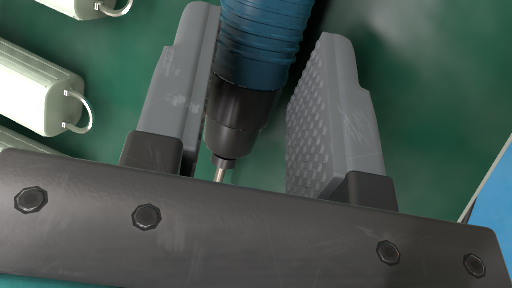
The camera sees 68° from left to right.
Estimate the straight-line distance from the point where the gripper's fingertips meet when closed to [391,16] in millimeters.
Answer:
48

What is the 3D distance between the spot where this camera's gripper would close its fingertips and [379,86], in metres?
0.046

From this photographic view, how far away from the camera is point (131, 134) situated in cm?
7.7

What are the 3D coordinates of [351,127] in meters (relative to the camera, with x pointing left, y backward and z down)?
(-0.024, -0.094, -0.004)

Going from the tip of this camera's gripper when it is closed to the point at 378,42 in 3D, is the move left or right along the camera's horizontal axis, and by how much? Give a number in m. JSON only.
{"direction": "right", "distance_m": 0.043}

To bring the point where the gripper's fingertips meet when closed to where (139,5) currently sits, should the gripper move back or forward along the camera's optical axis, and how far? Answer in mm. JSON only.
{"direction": "forward", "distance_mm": 47}

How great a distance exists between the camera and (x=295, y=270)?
0.063 metres

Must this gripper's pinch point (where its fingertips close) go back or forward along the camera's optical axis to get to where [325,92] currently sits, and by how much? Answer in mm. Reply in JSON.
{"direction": "back", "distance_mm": 26}

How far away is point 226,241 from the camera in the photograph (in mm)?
63

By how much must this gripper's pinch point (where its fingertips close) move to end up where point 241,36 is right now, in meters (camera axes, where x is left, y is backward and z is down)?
(0.006, 0.005, -0.008)

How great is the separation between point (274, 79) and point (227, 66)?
0.056 ft

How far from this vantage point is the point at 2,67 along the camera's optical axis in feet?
0.621

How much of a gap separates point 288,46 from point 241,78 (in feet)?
0.063

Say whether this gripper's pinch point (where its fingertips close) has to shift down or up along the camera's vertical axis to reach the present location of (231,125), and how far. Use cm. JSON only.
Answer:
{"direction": "down", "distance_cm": 2.0}

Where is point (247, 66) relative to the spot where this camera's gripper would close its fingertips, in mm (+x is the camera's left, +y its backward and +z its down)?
(4, 1, 1)

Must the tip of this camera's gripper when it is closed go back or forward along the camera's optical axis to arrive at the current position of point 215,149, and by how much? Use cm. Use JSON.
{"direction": "forward", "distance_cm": 2.1}

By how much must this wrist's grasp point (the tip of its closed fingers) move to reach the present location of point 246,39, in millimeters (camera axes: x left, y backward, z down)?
(4, 5, -7)

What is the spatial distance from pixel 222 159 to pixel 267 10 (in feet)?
0.210

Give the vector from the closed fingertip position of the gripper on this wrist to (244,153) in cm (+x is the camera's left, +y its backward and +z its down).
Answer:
(0.5, -2.4, 3.1)

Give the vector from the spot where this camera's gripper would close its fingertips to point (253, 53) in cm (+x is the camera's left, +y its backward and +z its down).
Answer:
(0.2, 0.3, -0.3)
